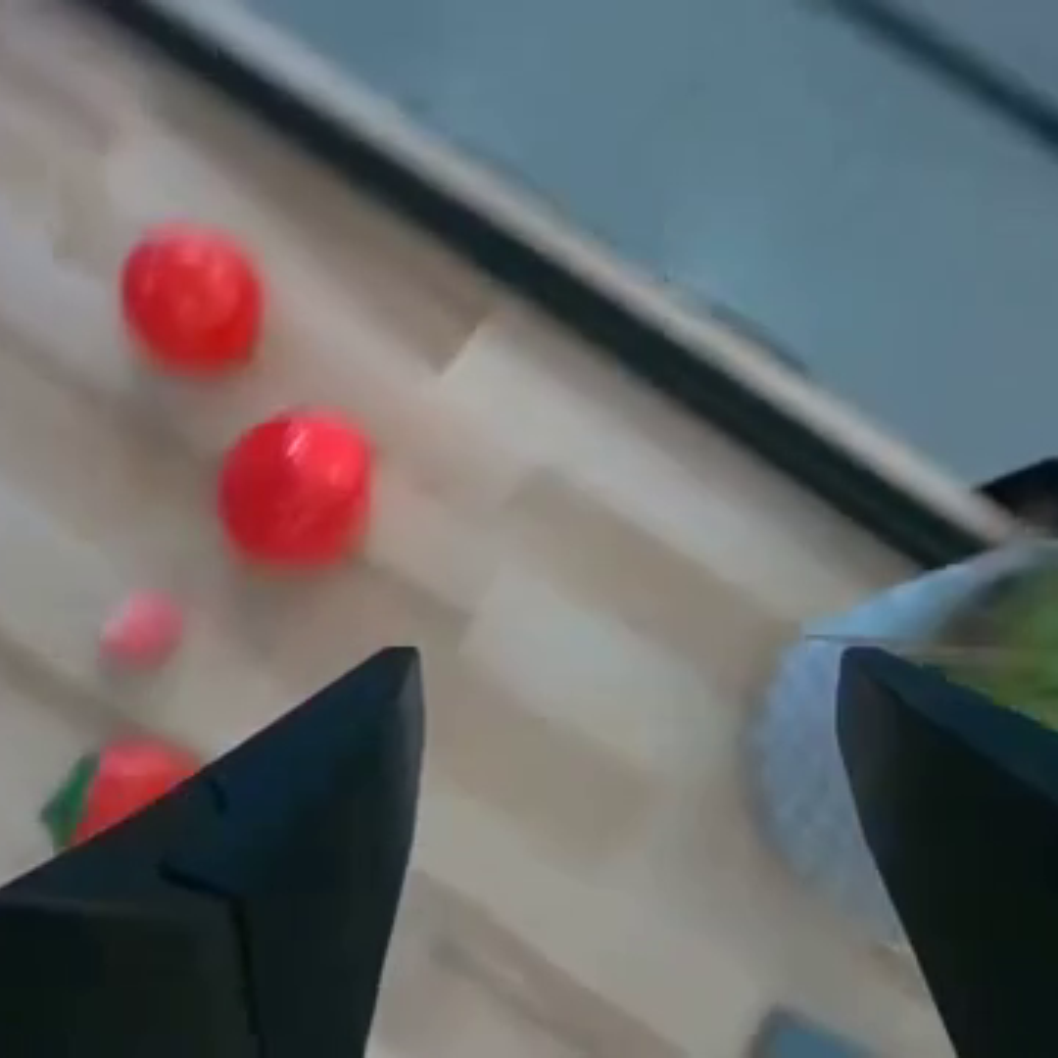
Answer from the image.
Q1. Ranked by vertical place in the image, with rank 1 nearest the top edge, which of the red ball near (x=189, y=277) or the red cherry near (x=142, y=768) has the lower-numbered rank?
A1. The red ball.

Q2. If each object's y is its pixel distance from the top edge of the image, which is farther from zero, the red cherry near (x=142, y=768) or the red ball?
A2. The red cherry.

